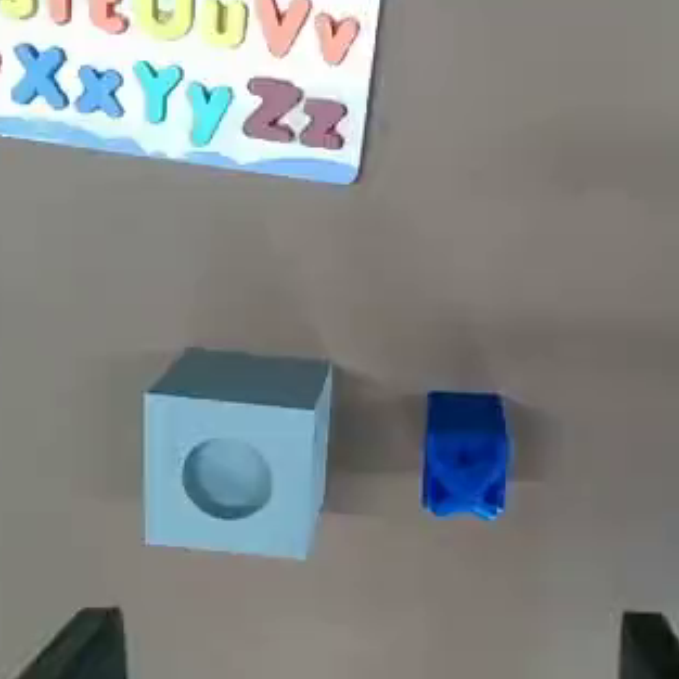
**I'd like the distance from the camera to the toy at (463, 454).**
approximately 45.5 cm

**How wide is the toy at (463, 454), for grasping purposes?**
approximately 4.9 cm

**Depth reading at the block at (237, 484)?**
approximately 46.8 cm

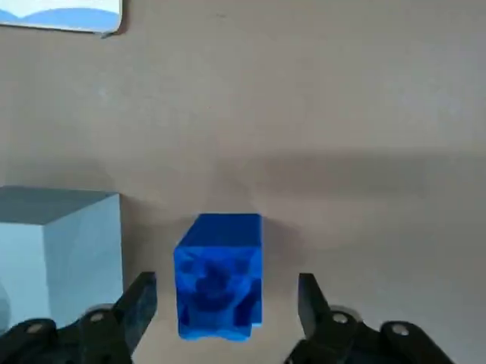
**I'd like the distance from the camera to the grey block at (61, 243).**
approximately 15.4 cm

**How wide is the blue toy at (218, 274), for grasping purposes?**
approximately 4.3 cm

**Depth reading at the blue toy at (218, 274)?**
approximately 14.4 cm

